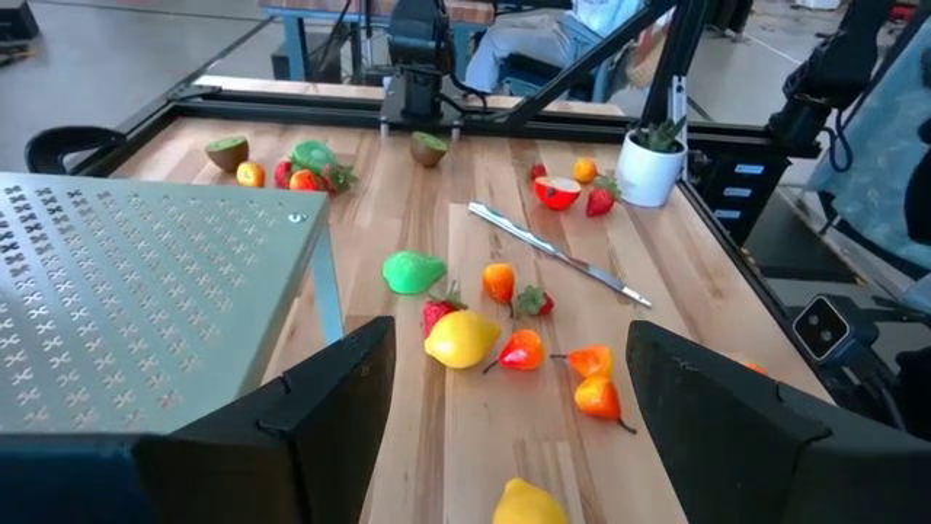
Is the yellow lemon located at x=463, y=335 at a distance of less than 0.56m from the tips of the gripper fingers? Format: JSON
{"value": true}

